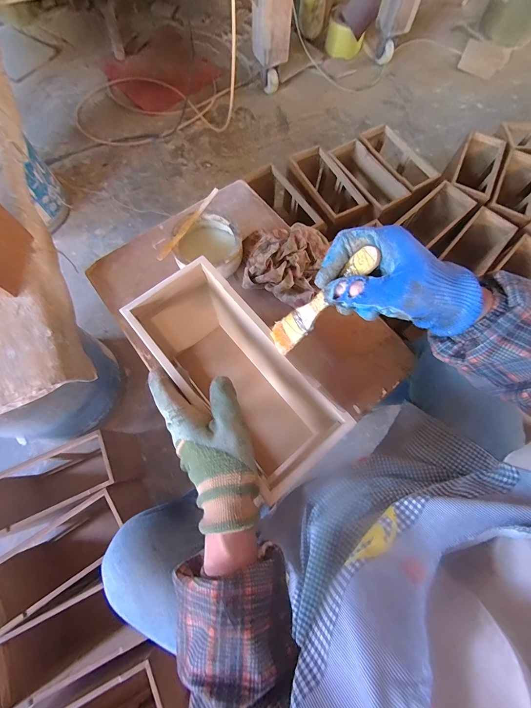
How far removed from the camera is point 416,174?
3.449 feet

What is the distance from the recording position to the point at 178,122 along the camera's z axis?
1313 millimetres

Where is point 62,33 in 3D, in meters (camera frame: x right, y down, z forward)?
(-1.012, -1.598, 1.479)

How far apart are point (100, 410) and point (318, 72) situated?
5.705 feet

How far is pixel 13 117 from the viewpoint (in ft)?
2.323

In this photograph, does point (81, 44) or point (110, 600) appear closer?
point (110, 600)

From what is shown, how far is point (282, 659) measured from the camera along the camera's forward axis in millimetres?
249

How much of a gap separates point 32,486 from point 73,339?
1.960 ft

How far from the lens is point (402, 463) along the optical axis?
1.589 feet

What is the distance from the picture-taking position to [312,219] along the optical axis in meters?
0.931

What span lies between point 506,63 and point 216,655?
2.305m

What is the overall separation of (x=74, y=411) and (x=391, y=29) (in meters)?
1.957

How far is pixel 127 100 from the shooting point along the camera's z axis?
1343 millimetres

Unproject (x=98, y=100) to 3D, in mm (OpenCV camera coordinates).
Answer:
(-754, -1145, 1342)

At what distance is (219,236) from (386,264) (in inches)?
17.44

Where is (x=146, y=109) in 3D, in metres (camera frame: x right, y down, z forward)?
(-0.536, -1.100, 1.333)

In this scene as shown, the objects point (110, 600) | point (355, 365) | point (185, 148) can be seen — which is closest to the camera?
point (110, 600)

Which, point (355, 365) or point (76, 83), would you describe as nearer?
point (355, 365)

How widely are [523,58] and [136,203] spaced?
1967mm

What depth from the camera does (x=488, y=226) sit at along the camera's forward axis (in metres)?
0.941

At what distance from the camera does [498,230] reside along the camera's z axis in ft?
3.045

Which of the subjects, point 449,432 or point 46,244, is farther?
point 46,244

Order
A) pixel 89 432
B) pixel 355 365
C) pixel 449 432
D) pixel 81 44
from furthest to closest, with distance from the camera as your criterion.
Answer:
pixel 81 44, pixel 89 432, pixel 355 365, pixel 449 432
